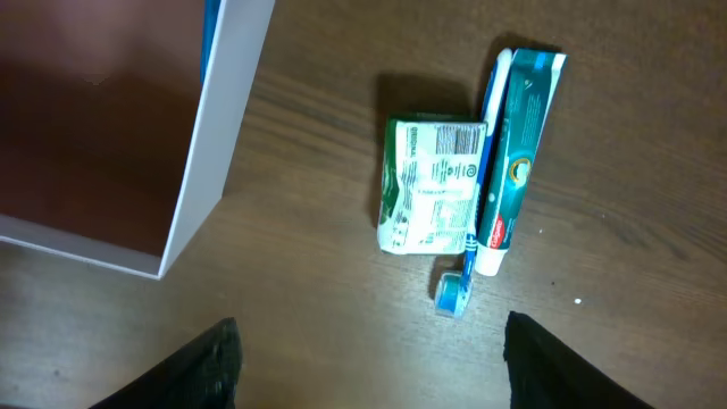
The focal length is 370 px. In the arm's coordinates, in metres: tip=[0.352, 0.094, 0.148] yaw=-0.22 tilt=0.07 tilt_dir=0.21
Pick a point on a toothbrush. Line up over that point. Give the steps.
Toothbrush: at (456, 283)
Where the gripper would land: (345, 163)
Gap right in the picture ≈ 0.078 m
Gap up in the picture ≈ -0.088 m
Picture right, in the arm's axes = (cos(yaw), sin(yaw)) = (cos(-0.22), sin(-0.22)) = (0.976, -0.218)
Picture up, in the arm's axes = (-sin(yaw), cos(yaw)) = (0.218, 0.976)
Move = gap right × picture right + gap up × picture up = 0.078 × (0.976, -0.218) + (-0.088) × (0.218, 0.976) = (0.057, -0.103) m
Target = tip + move = (0.352, 0.094) + (0.057, -0.103) = (0.409, -0.009) m
Distance to move = √(0.057² + (-0.103)²) = 0.118 m
Already lined up (within 0.02 m)? 0.118 ≥ 0.02, so no
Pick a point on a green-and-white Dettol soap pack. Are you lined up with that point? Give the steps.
Green-and-white Dettol soap pack: at (435, 142)
Where the gripper would land: (345, 163)
Gap right in the picture ≈ 0.050 m
Gap up in the picture ≈ 0.021 m
Picture right, in the arm's axes = (cos(yaw), sin(yaw)) = (cos(-0.22), sin(-0.22)) = (0.976, -0.218)
Picture up, in the arm's axes = (-sin(yaw), cos(yaw)) = (0.218, 0.976)
Move = gap right × picture right + gap up × picture up = 0.050 × (0.976, -0.218) + 0.021 × (0.218, 0.976) = (0.053, 0.010) m
Target = tip + move = (0.352, 0.094) + (0.053, 0.010) = (0.405, 0.104) m
Distance to move = √(0.053² + 0.010²) = 0.054 m
Lined up (within 0.02 m)? 0.054 ≥ 0.02, so no
